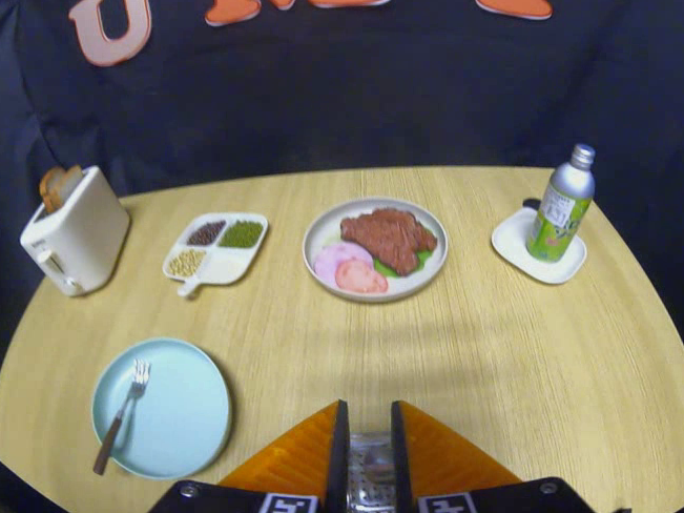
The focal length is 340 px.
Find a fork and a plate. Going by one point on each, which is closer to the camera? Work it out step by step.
Fork: pixel (140, 366), depth ≈ 35.8 cm
Plate: pixel (323, 234), depth ≈ 52.4 cm
Compare the depths: 35.8 < 52.4
Answer: fork
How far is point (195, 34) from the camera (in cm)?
45.8
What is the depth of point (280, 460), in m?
0.094
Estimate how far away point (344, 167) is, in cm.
75.0
